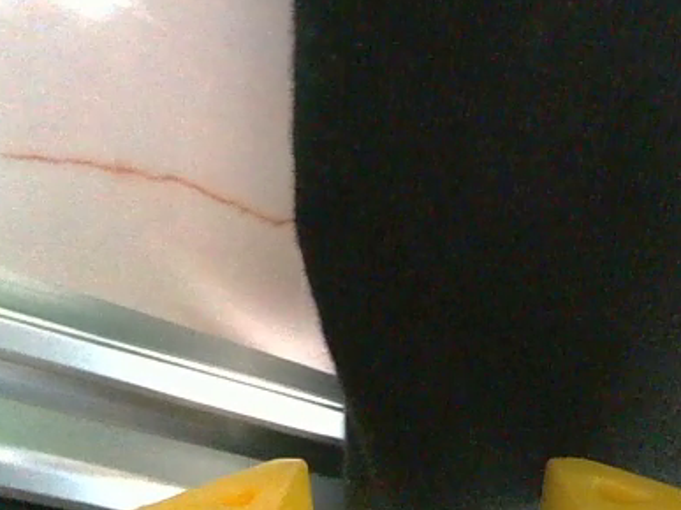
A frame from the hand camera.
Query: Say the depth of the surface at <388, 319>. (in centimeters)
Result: 8.7cm
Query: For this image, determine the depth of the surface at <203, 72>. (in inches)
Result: 2.8in
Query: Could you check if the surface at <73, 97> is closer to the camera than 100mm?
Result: yes
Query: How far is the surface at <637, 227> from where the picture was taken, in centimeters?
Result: 7.9cm
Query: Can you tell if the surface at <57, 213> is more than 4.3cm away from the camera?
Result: yes
